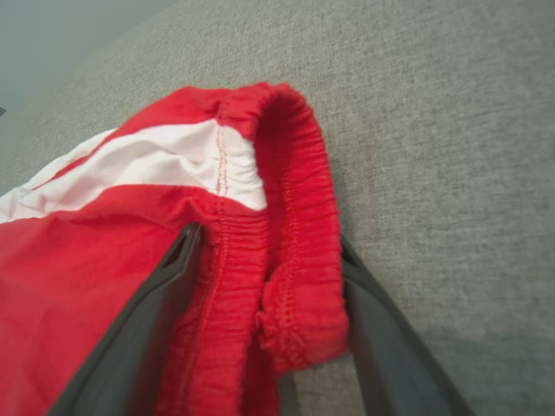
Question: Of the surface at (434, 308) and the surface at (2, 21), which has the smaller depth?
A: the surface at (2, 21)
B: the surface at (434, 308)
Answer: B

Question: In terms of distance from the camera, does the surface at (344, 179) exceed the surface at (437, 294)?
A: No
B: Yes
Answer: B

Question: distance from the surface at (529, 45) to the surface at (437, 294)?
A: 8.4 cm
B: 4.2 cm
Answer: A

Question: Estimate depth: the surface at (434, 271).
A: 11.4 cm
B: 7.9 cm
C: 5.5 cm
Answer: B

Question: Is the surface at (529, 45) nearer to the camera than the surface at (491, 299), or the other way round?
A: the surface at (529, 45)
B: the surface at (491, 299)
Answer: B

